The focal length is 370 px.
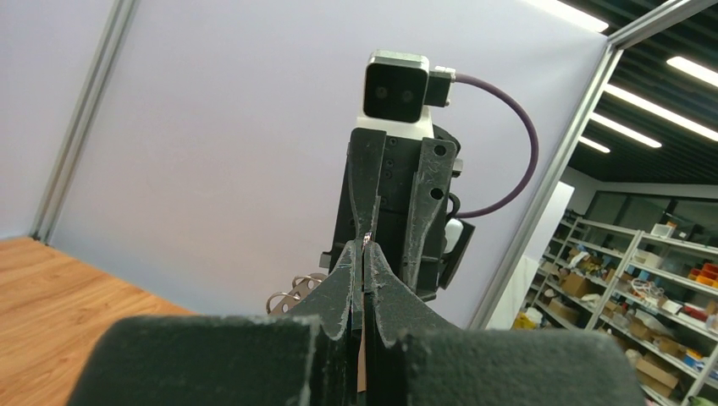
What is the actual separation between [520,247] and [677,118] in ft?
12.873

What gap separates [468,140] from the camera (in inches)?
31.94

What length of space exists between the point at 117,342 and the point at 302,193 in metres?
0.819

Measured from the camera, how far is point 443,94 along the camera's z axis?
250 mm

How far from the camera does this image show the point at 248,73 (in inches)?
32.29

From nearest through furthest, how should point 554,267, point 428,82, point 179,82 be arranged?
point 428,82 < point 179,82 < point 554,267

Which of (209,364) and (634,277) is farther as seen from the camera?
(634,277)

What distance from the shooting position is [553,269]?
19.848 feet

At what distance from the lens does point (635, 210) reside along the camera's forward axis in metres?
5.192

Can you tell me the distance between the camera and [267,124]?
829 millimetres

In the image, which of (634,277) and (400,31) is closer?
(400,31)

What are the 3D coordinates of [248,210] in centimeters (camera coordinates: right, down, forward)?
(-27.1, 0.8, 84.9)

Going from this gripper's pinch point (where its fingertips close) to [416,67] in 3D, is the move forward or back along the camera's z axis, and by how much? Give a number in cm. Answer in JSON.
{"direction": "forward", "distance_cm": 9.0}

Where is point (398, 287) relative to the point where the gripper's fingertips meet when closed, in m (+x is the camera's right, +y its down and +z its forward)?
(0.010, 0.004, -0.052)

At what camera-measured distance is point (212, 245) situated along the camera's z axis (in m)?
0.859

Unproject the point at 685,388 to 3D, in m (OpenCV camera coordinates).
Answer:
(3.081, 1.756, 3.496)

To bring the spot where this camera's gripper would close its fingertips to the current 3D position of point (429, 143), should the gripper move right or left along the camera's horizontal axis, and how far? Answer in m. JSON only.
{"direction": "right", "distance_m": 0.042}

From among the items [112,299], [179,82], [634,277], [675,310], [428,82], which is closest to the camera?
[428,82]

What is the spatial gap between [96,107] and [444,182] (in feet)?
3.060

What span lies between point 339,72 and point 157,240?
580 millimetres

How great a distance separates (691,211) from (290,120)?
5.726 meters

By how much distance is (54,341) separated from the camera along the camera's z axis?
0.563 metres

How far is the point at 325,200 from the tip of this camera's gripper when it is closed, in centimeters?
69.8

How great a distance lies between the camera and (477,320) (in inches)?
33.05

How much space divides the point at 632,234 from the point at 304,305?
5.890 m

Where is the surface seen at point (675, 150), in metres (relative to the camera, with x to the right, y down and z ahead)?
(3.607, -0.649, 4.216)

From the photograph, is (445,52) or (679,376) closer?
(445,52)
